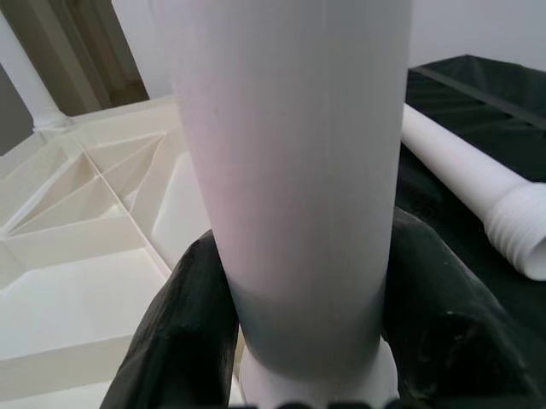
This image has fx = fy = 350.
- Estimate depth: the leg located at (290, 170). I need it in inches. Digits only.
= 2.0
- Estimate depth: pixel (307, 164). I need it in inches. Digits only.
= 2.0
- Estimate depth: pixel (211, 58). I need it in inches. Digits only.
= 1.9
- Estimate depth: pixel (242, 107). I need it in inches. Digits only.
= 1.9
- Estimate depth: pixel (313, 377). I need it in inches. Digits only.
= 2.8
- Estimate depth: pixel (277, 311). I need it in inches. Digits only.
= 2.5
